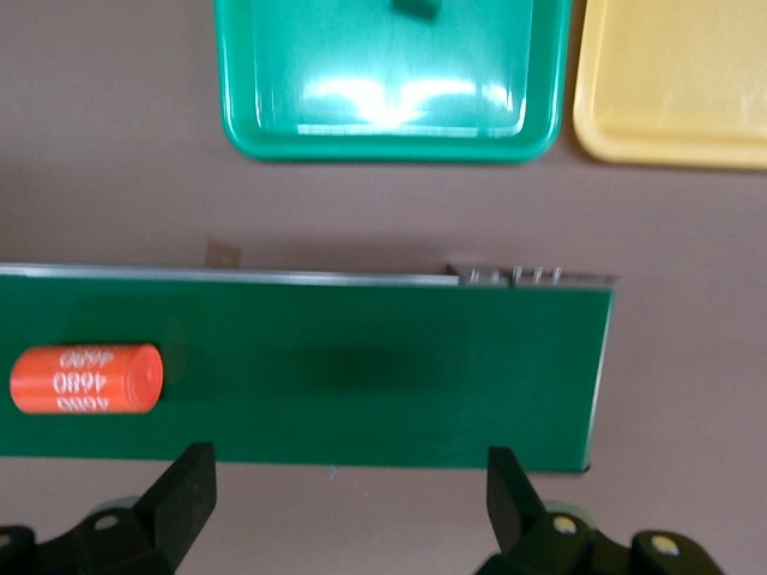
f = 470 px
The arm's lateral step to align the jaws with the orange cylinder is 7.9 inches left.
